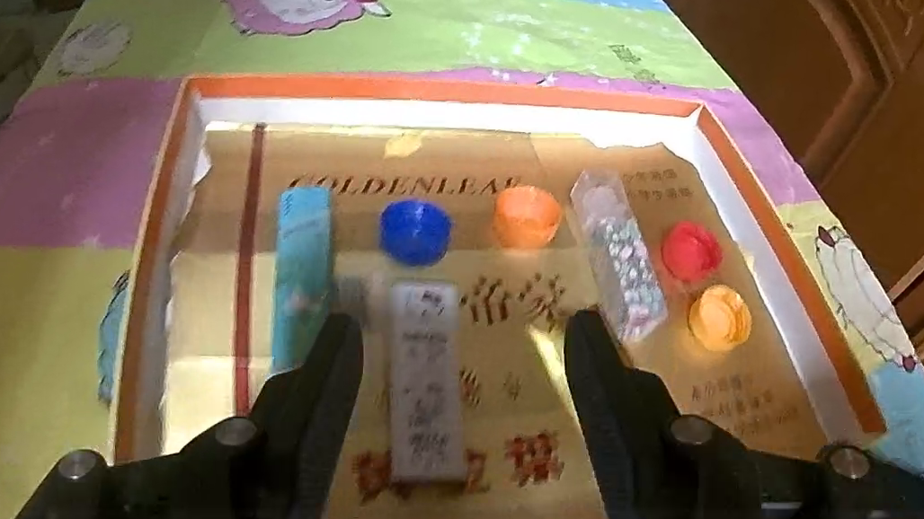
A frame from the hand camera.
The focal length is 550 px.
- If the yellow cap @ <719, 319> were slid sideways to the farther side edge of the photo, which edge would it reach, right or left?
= left
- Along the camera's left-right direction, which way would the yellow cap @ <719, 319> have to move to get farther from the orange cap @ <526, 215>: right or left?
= right
